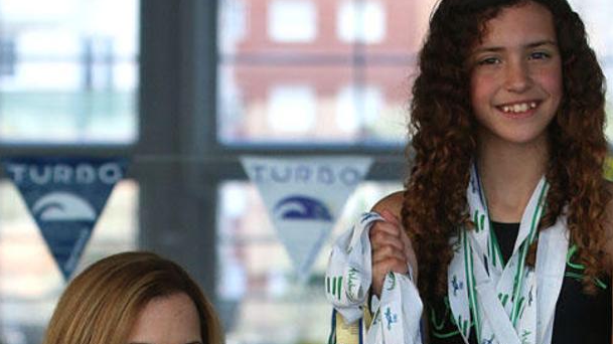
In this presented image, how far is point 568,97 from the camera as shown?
3346 mm

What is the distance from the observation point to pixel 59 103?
995cm

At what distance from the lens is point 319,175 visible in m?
7.89

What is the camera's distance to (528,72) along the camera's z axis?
3.26m

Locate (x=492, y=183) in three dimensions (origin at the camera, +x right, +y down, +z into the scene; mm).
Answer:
(345, 21, 3381)

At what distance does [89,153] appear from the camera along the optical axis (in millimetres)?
9478

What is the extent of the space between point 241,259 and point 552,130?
266 inches

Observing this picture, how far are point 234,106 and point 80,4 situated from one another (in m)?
1.01

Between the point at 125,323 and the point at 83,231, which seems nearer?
the point at 125,323

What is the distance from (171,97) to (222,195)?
2.02ft

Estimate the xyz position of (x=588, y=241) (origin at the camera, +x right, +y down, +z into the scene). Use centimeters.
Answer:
(50, 13, 326)

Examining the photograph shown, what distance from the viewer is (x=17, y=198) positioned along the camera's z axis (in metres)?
10.2

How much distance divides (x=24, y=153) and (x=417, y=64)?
20.3 ft

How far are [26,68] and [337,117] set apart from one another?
1.72m

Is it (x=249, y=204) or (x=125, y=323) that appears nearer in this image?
(x=125, y=323)

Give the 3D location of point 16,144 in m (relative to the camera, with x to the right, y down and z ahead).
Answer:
(-1.54, -0.15, 9.75)

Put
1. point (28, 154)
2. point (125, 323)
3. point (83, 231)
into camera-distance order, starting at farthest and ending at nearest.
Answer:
point (28, 154), point (83, 231), point (125, 323)

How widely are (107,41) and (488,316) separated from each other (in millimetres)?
6921

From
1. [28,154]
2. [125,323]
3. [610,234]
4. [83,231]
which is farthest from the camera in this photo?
[28,154]

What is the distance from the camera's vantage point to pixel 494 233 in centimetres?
336

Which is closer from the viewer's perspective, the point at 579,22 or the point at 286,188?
the point at 579,22

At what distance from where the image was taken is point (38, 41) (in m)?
10.0

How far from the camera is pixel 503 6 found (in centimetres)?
332
